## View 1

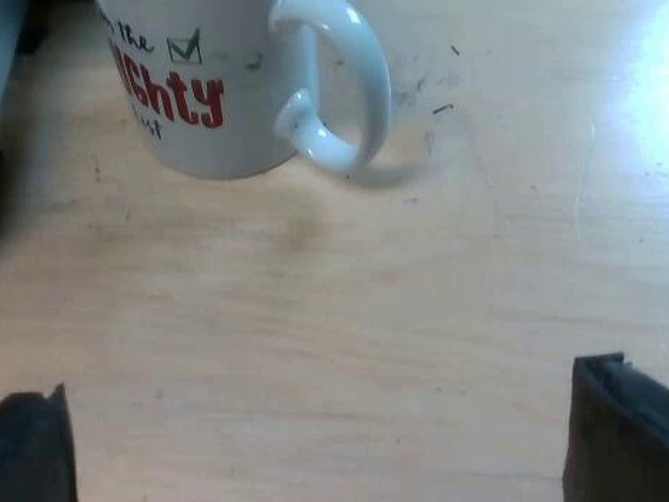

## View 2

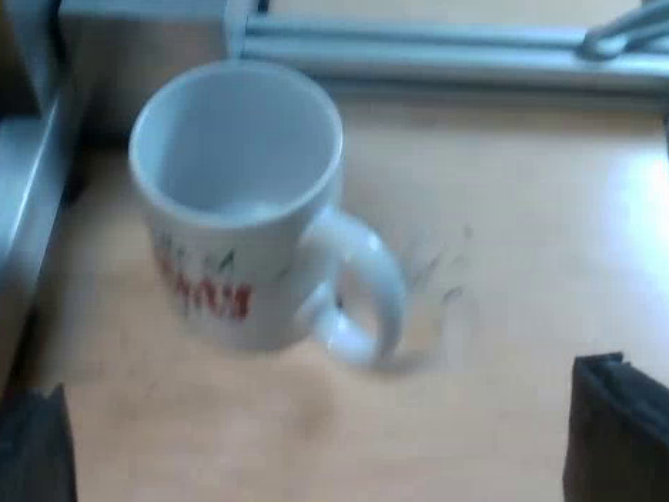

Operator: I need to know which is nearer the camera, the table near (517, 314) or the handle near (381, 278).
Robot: The handle.
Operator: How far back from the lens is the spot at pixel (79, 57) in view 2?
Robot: Approx. 41.3 cm.
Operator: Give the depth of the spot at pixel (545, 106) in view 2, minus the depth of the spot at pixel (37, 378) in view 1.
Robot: 16.2 cm.
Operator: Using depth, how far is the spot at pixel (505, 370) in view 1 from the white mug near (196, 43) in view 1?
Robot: Approx. 15.7 cm.
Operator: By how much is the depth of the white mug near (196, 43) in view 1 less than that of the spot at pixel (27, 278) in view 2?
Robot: 7.2 cm.
